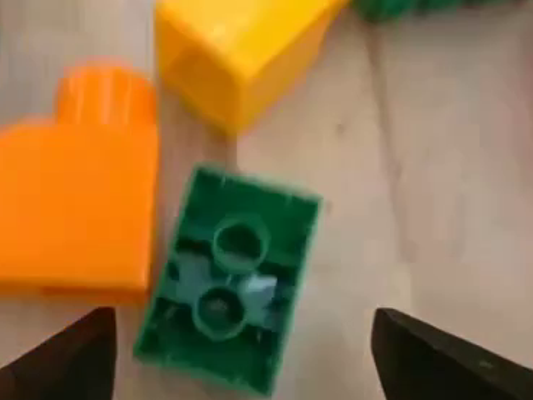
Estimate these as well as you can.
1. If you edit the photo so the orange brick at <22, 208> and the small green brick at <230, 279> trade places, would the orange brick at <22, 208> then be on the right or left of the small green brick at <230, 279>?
right
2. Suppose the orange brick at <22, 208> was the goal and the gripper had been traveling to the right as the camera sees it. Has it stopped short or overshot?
overshot
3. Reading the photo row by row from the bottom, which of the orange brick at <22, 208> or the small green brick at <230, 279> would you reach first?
the small green brick
